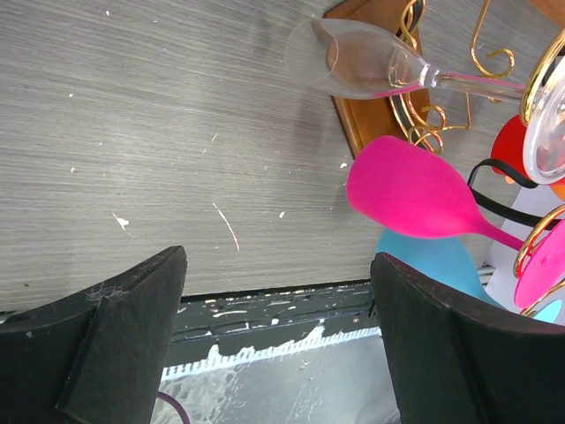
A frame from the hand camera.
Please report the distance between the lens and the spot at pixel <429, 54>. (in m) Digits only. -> 0.455
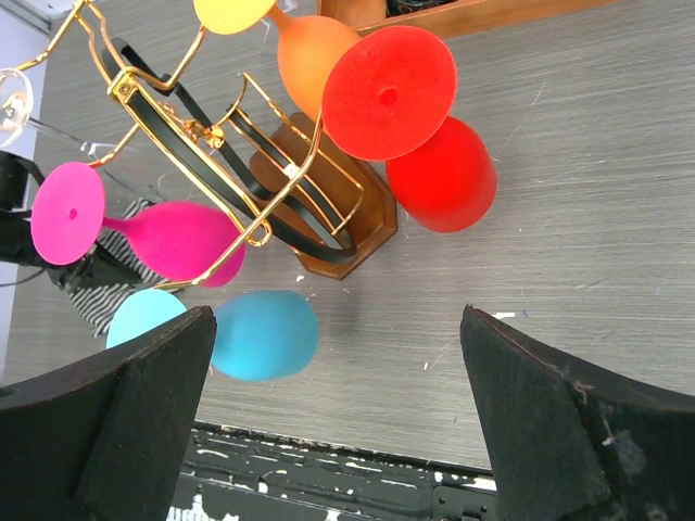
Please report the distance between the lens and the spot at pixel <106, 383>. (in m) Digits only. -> 0.083
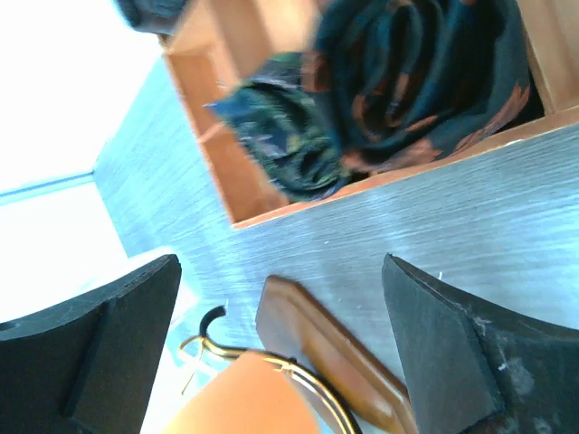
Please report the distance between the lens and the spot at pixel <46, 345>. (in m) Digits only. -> 0.067
